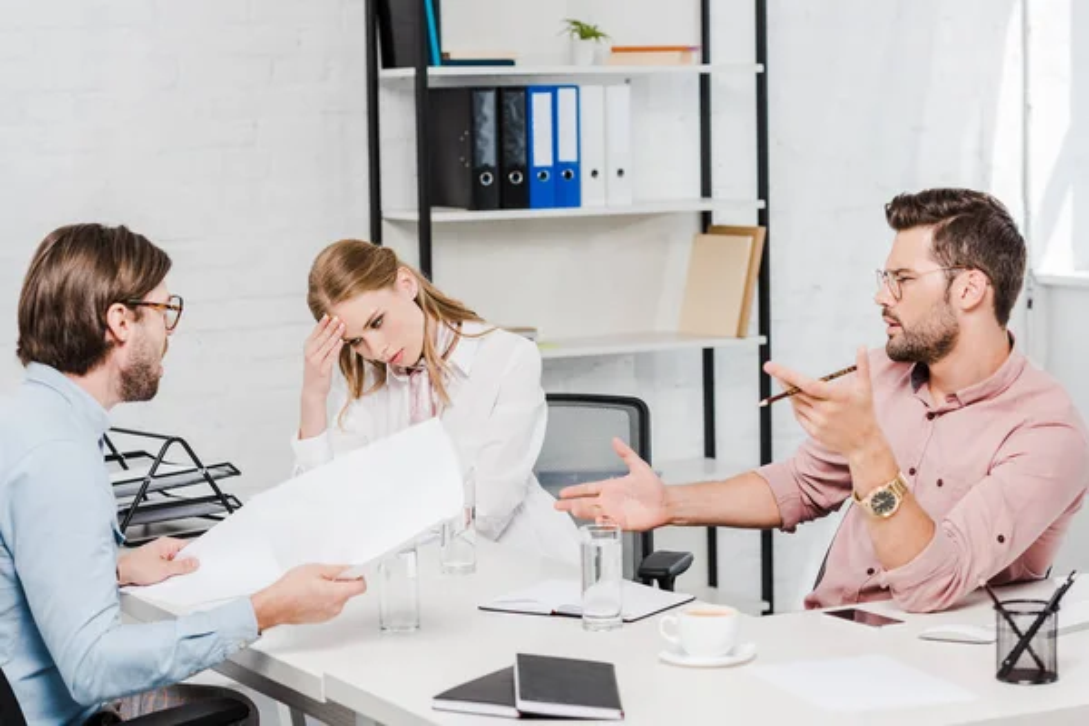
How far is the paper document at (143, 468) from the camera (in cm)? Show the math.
Edge pixels: (108, 474), (198, 472)
Real size ≈ 16.5 cm
Size in pixels = sqrt((198 - 108)^2 + (474 - 472)^2) = 90 px
Focal length ≈ 1670 px
Depth = focal length * real size / size in pixels = 1670 * 16.5 / 90 = 306.2 cm
